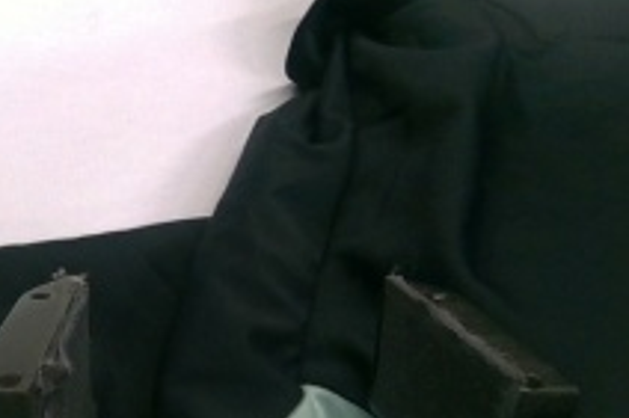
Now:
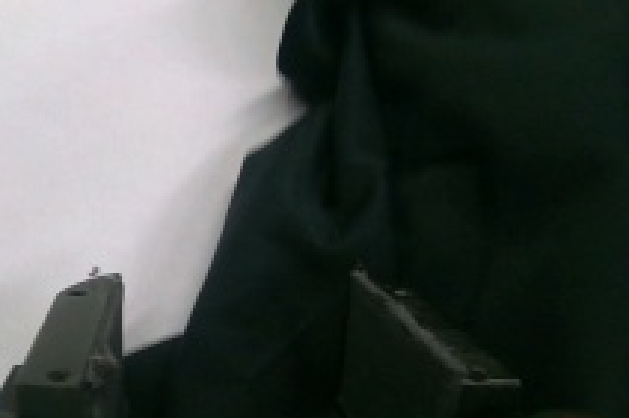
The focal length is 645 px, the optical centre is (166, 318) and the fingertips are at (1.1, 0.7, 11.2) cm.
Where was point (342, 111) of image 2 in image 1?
[325, 92]
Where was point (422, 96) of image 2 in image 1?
[378, 85]
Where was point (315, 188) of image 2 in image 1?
[304, 135]
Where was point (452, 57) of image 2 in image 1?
[398, 68]
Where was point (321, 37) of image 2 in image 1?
[316, 49]
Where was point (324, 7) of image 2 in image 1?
[319, 30]
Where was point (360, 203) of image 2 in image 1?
[332, 140]
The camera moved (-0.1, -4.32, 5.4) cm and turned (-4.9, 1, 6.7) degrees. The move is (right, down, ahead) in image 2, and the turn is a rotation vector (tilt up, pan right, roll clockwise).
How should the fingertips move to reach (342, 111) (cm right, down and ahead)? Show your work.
In image 1: (325, 92)
Lens distortion: small
With the camera's turn undone = (325, 92) rotated by (4.9, -1, -6.7) degrees = (287, 12)
Parallax in y = 12 - 111 = -99 px
Pixels from centre = 12 - 318 = -306 px
Depth = (focal length * move down - pixels from centre * move ahead) / parallax = (645 * (-4.32) - (-306) * 5.4) / (-99) = (-2786.4 - (-1652.4)) / (-99) = -1134 / (-99) = 11.5 cm
Right of the camera = (x - centre x) * depth / focal length = (342 - 166) * 11.5 / 645 = 3.1 cm
Down from the camera = (y - centre y) * depth / focal length = (111 - 318) * 11.5 / 645 = -3.7 cm
Offset = (right, down, depth) - fingertips = (3.1, -3.7, 11.5) - (1.1, 0.7, 11.2) = (2.0, -4.4, 0.3) cm
Between the fingers? no
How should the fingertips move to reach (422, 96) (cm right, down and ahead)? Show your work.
In image 1: (378, 85)
Lens distortion: small
With the camera's turn undone = (378, 85) rotated by (4.9, -1, -6.7) degrees = (340, -2)
Parallax in y = -2 - 96 = -98 px
Pixels from centre = -2 - 318 = -320 px
Depth = (focal length * move down - pixels from centre * move ahead) / parallax = (645 * (-4.32) - (-320) * 5.4) / (-98) = (-2786.4 - (-1728)) / (-98) = -1058.4 / (-98) = 10.8 cm
Right of the camera = (x - centre x) * depth / focal length = (422 - 166) * 10.8 / 645 = 4.3 cm
Down from the camera = (y - centre y) * depth / focal length = (96 - 318) * 10.8 / 645 = -3.7 cm
Offset = (right, down, depth) - fingertips = (4.3, -3.7, 10.8) - (1.1, 0.7, 11.2) = (3.2, -4.4, -0.4) cm
Between the fingers? no
